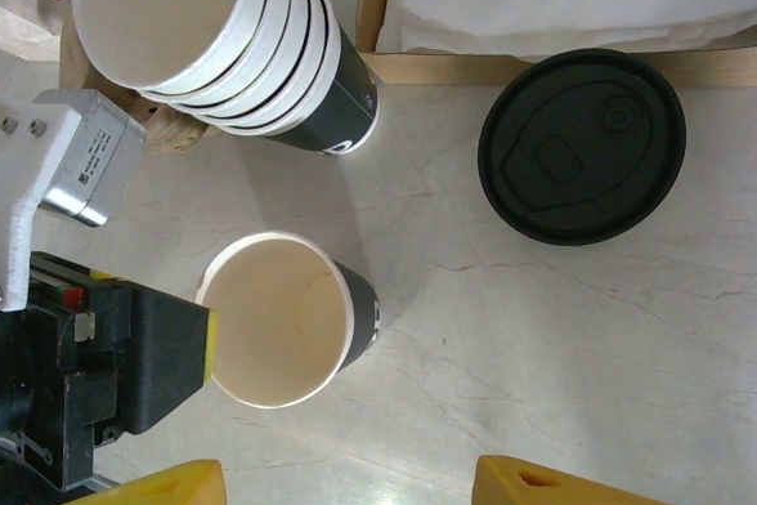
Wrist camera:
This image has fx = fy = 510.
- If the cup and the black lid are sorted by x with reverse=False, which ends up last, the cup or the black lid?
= the black lid
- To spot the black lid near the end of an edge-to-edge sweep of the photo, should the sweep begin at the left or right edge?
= left
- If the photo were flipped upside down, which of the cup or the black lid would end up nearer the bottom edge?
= the cup
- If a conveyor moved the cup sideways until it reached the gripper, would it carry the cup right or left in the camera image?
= right
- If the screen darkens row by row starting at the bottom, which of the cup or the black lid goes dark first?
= the black lid
